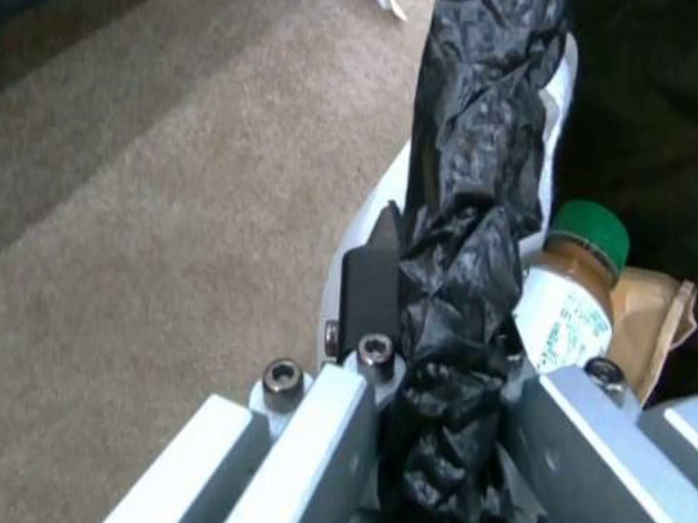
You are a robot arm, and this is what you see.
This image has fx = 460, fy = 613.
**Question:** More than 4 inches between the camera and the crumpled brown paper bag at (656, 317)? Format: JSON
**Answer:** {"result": true}

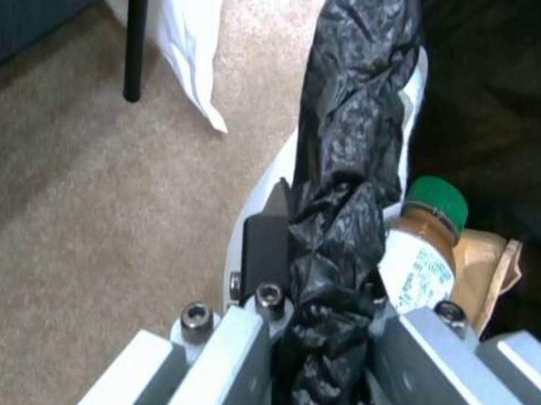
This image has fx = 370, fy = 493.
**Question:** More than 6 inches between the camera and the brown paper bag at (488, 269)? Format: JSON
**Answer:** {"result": true}

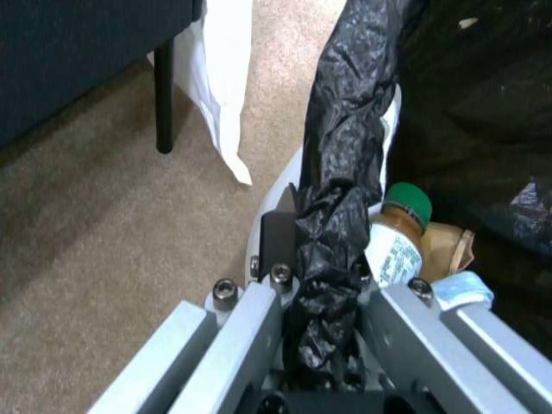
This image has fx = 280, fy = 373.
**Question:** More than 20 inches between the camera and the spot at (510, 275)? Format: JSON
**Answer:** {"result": false}

